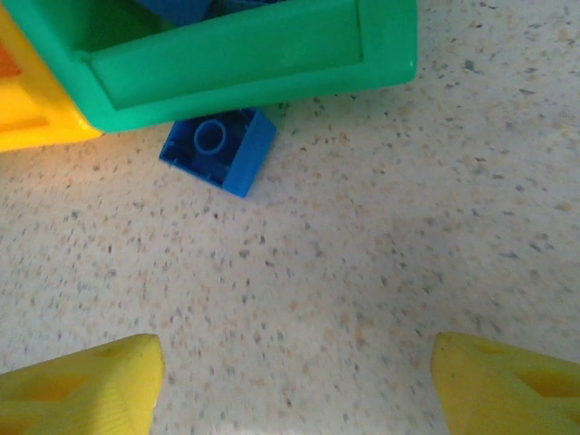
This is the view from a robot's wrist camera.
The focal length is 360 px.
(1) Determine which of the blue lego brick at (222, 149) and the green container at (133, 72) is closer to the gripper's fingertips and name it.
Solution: blue lego brick
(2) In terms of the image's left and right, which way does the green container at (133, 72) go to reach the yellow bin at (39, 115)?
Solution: left
